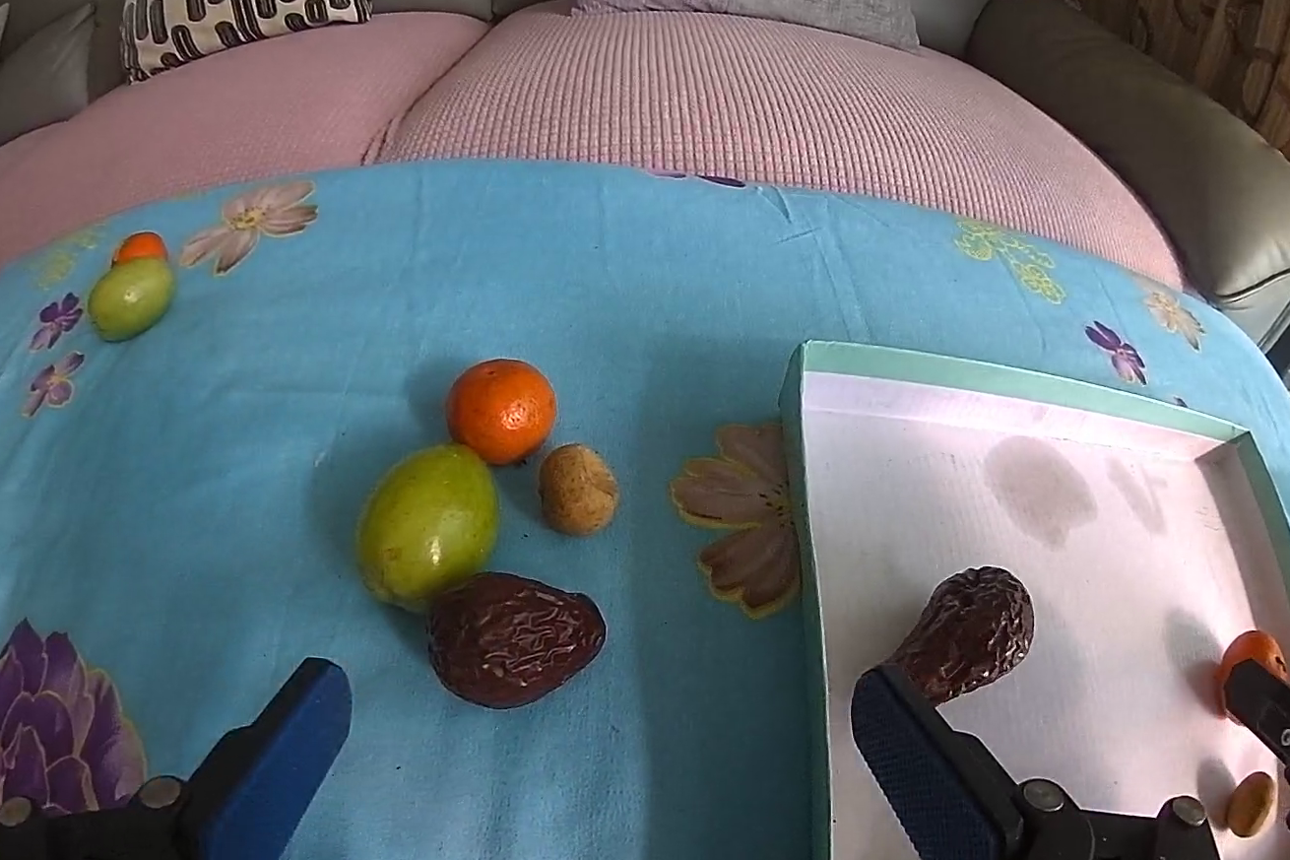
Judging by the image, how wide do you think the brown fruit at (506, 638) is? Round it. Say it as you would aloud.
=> four centimetres
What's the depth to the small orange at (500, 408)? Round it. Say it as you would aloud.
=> eighteen centimetres
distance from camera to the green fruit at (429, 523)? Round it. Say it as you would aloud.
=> fifteen centimetres
